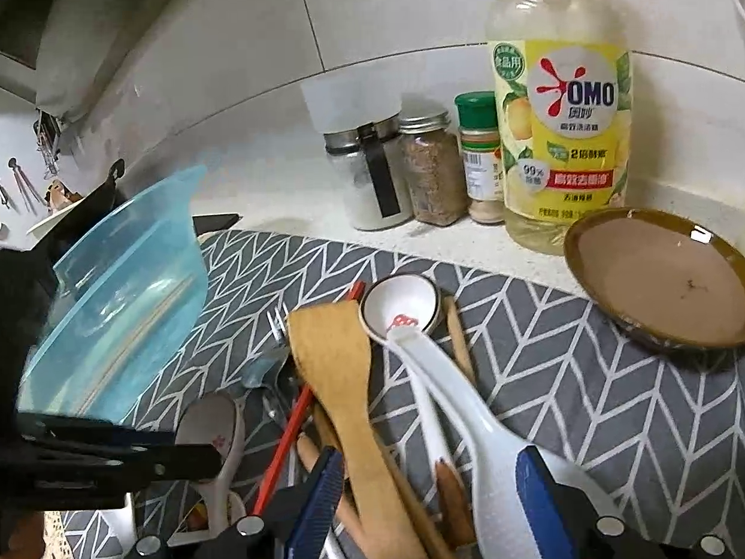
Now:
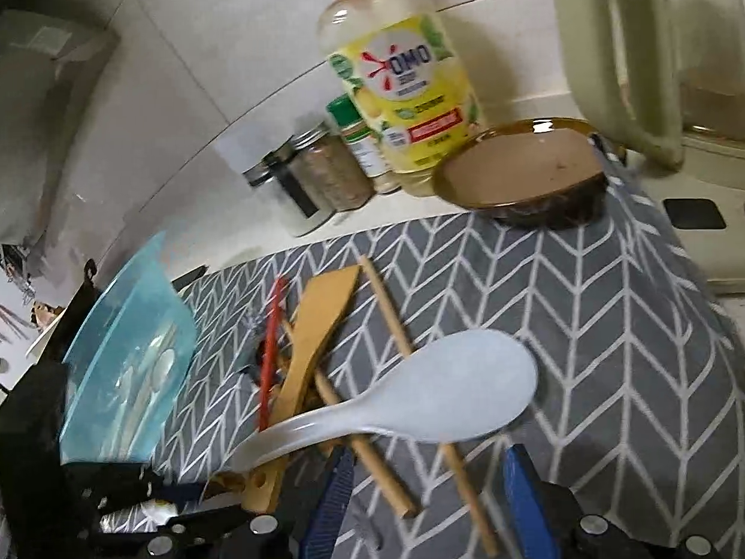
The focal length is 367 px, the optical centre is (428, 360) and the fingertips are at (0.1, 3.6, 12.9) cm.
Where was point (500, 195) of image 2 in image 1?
[629, 304]
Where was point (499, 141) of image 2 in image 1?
[639, 226]
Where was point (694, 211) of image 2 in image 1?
out of view
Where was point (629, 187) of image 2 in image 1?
out of view
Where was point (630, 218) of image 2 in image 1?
out of view
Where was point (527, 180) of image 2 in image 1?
[660, 292]
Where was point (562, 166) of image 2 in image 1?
[693, 285]
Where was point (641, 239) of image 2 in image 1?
out of view
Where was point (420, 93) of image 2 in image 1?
[585, 136]
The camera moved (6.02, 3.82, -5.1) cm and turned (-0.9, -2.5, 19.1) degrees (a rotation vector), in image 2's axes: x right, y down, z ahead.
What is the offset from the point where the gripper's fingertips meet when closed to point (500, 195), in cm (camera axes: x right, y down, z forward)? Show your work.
In image 1: (629, 304)
Lens distortion: too large to triangulate
Estimated depth ≈ 25.1 cm
Right of the camera ≈ 5.3 cm
Down from the camera ≈ -12.4 cm
Offset = (right, down, depth) - fingertips = (5.3, -12.4, 25.1) - (0.1, 3.6, 12.9) = (5.2, -16.0, 12.2) cm
Would the fingertips close on that exact spot? no
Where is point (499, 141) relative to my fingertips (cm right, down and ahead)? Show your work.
In image 1: (639, 226)
Lens distortion: too large to triangulate
Estimated depth ≈ 26.5 cm
Right of the camera ≈ 6.0 cm
Down from the camera ≈ -18.5 cm
Offset = (right, down, depth) - fingertips = (6.0, -18.5, 26.5) - (0.1, 3.6, 12.9) = (5.9, -22.1, 13.6) cm
Would the fingertips close on that exact spot? no
